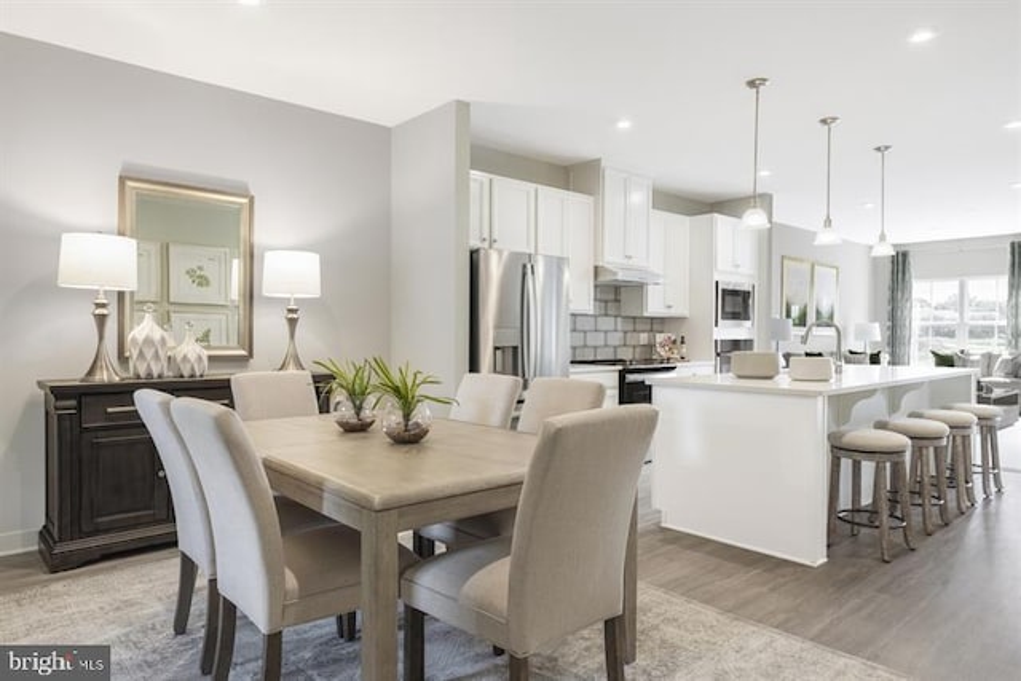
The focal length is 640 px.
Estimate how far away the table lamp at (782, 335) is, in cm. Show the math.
Edge pixels: (780, 318), (780, 353)
True span ~ 33.3 cm
Span in the image = 353 - 318 = 35 px
Depth = focal length * true span / span in the image = 640 * 33.3 / 35 = 608.9 cm
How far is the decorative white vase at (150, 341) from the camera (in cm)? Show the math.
Edge pixels: (148, 304), (148, 378)
True span ~ 38.3 cm
Span in the image = 378 - 304 = 74 px
Depth = focal length * true span / span in the image = 640 * 38.3 / 74 = 331.2 cm
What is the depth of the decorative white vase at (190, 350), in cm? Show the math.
Edge pixels: (187, 323), (198, 377)
True span ~ 30.2 cm
Span in the image = sqrt((198 - 187)**2 + (377 - 323)**2) = 55 px
Depth = focal length * true span / span in the image = 640 * 30.2 / 55 = 351.4 cm
